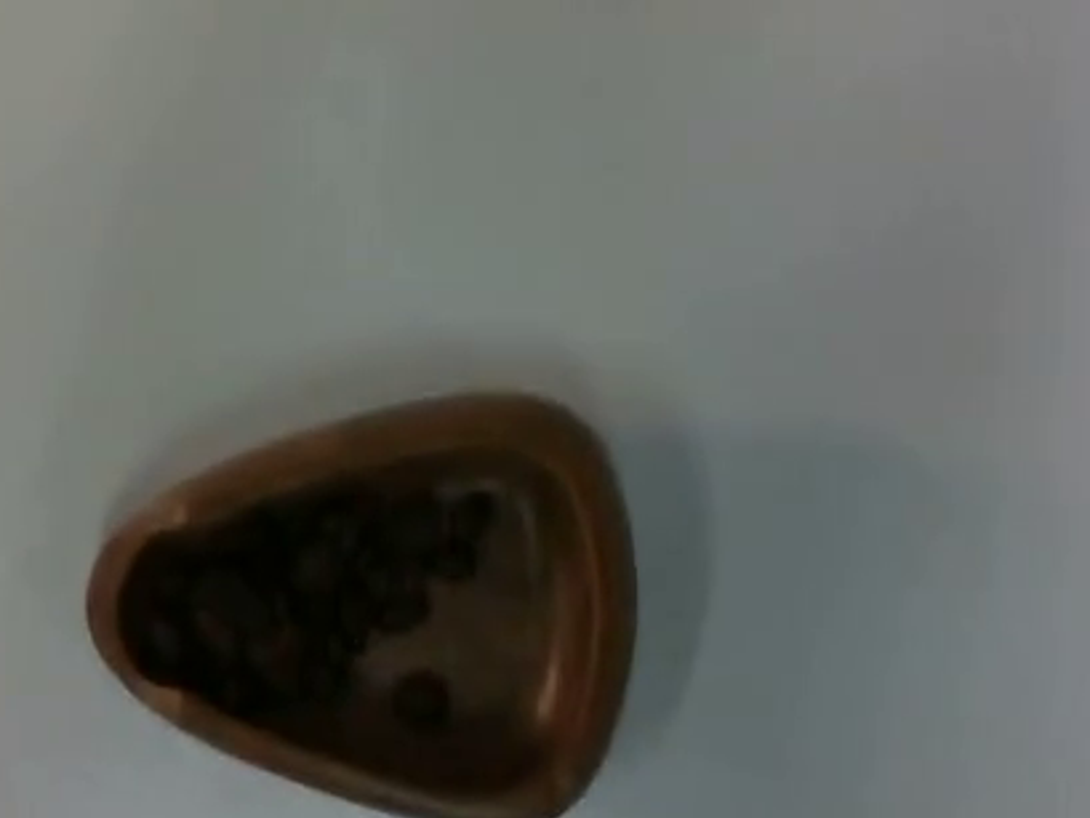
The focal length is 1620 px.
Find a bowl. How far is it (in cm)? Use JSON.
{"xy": [526, 643], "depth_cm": 29.3}
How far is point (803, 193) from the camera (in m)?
0.30
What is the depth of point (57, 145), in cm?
30.4
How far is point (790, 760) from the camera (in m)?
0.30
